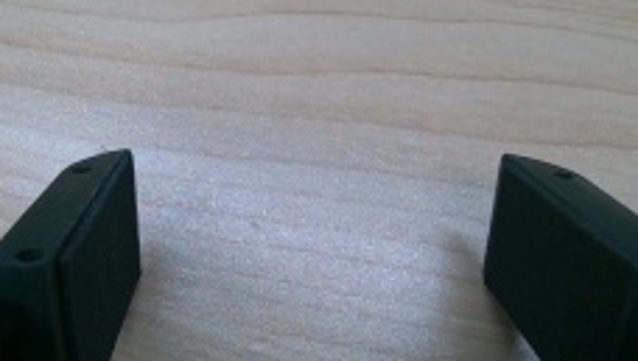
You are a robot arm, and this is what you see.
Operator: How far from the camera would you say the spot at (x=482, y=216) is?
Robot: 11.9 cm.
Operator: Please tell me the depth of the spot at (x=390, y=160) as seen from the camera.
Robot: 12.3 cm.
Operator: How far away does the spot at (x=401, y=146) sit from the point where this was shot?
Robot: 12.5 cm.
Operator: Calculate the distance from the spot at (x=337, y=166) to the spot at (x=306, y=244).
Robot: 1.8 cm.
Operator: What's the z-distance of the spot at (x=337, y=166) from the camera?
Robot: 12.1 cm.
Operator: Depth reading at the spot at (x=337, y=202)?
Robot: 11.7 cm.
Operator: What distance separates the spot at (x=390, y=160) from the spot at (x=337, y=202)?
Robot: 1.4 cm.
